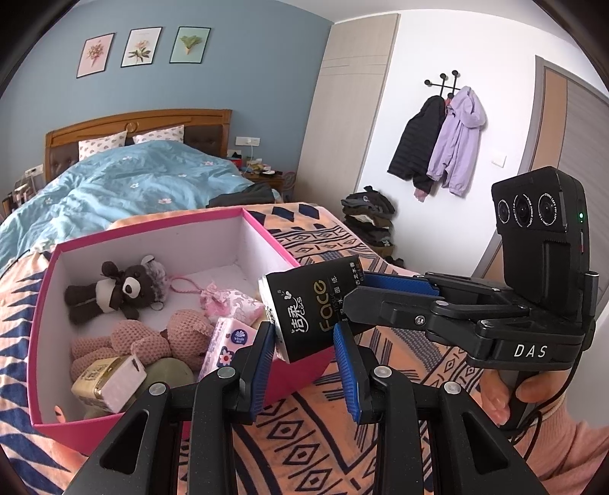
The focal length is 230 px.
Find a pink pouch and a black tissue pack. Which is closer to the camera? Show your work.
Pink pouch: pixel (228, 301), depth ~ 26.5 cm
Black tissue pack: pixel (310, 310), depth ~ 12.1 cm
Comparison: 12.1 < 26.5
Closer to the camera: black tissue pack
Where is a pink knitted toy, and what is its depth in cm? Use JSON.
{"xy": [152, 339], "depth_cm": 17.3}
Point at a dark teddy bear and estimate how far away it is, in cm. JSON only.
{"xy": [114, 288], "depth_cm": 22.6}
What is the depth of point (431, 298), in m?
0.101
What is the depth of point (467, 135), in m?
0.954
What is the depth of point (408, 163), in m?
1.343
